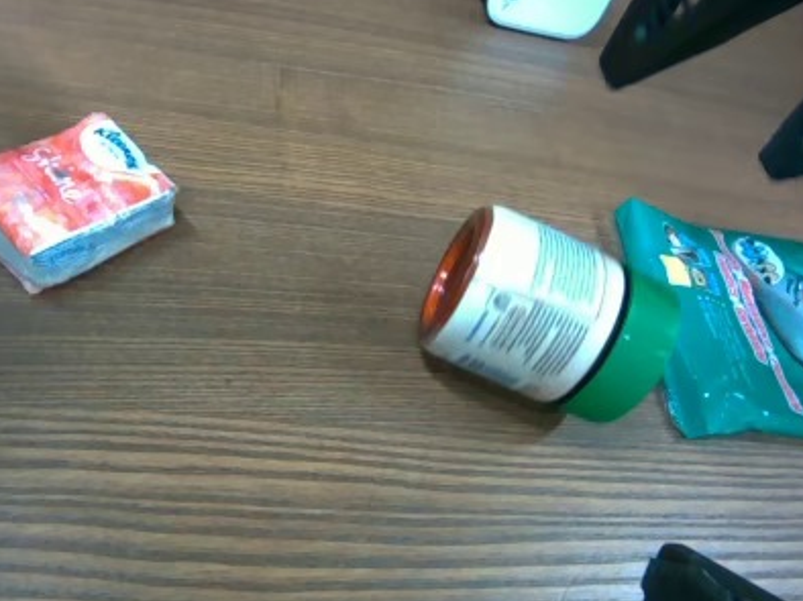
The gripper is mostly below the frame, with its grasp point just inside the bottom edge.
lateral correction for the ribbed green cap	right: 0.125 m
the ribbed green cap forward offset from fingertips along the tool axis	0.156 m
